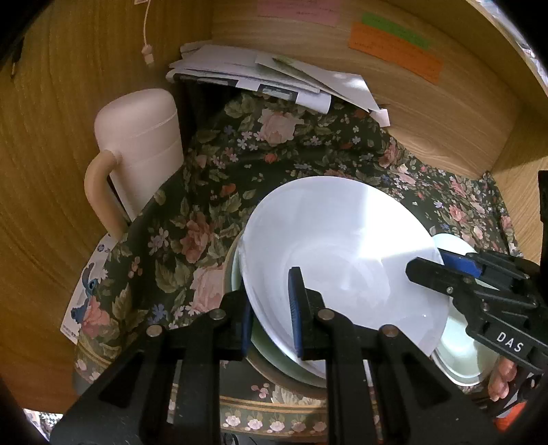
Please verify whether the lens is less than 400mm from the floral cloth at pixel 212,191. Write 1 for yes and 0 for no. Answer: 1
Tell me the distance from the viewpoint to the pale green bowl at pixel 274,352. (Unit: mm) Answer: About 93mm from the camera.
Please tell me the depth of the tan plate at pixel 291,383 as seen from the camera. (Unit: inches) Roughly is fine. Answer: Roughly 4in from the viewpoint.
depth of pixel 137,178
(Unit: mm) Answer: The depth is 154mm.
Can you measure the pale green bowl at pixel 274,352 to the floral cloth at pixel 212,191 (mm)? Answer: I get 212mm.
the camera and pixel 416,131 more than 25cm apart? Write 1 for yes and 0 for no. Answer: 1
